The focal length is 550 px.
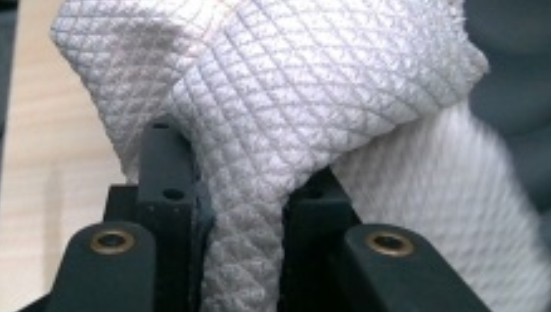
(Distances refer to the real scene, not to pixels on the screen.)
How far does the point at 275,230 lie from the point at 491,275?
4.8 centimetres

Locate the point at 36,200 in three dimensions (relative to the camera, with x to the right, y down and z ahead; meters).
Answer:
(-0.128, 0.024, 0.277)

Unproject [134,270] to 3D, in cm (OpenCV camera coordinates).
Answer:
(-1.7, 1.4, 6.5)

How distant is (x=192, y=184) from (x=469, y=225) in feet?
0.170

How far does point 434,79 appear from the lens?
0.090 metres

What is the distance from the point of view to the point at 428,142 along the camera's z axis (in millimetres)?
102

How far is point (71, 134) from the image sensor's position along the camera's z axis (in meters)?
0.303

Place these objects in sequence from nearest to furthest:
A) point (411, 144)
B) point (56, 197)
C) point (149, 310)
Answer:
point (149, 310) < point (411, 144) < point (56, 197)

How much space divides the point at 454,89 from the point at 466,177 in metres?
0.019

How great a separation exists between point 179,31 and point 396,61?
0.036m

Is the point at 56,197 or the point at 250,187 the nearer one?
the point at 250,187

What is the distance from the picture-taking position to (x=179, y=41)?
0.095 metres

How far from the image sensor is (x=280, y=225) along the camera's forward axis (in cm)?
8.3

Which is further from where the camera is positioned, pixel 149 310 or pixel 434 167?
pixel 434 167

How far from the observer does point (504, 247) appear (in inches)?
4.27

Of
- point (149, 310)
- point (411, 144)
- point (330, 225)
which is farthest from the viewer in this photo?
point (411, 144)

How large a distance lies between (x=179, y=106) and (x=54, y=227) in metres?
0.208

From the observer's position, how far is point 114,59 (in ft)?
0.318

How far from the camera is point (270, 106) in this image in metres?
0.084

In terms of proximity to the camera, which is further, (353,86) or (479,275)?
(479,275)

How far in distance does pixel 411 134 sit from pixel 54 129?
0.832ft

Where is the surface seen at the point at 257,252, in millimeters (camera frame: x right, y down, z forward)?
(-3, 14, 82)

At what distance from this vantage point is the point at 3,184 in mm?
281
